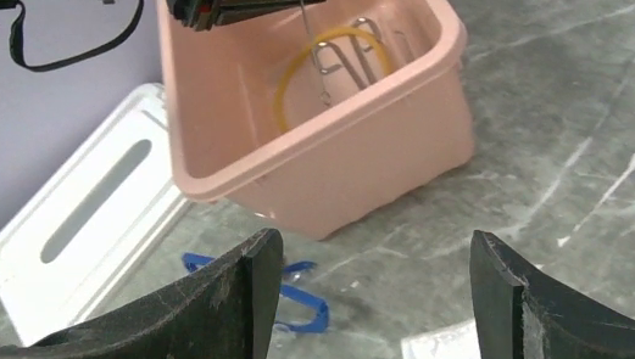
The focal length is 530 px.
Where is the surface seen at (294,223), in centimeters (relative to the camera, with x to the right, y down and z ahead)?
(-1.7, 3.4, 42.3)

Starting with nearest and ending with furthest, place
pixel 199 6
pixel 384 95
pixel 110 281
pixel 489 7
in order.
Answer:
1. pixel 384 95
2. pixel 199 6
3. pixel 489 7
4. pixel 110 281

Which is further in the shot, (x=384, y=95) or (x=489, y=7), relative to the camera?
(x=489, y=7)

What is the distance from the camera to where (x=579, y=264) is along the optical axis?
0.35m

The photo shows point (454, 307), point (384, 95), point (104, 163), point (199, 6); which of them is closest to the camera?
point (384, 95)

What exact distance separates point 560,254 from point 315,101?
0.976ft

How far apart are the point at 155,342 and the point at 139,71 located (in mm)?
679

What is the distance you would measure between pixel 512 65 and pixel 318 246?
238 mm

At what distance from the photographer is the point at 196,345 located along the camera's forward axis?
0.300ft

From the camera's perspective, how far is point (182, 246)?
0.55 metres

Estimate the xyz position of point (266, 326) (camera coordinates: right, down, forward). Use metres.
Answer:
(-0.013, 0.037, 0.137)

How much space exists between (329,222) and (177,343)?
0.36 meters

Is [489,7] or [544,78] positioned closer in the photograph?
[544,78]

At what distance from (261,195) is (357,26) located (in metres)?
0.29

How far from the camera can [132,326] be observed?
8.7 cm

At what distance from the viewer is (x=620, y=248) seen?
33.8 centimetres

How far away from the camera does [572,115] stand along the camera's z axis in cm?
40.6

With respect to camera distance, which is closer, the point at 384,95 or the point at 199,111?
the point at 384,95

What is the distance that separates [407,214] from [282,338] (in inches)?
5.66

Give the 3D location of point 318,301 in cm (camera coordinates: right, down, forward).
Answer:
(0.2, 8.8, 38.7)

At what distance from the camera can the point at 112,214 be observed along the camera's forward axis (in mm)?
598

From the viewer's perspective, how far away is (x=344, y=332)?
1.356 ft

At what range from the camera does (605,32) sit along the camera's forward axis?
429 millimetres
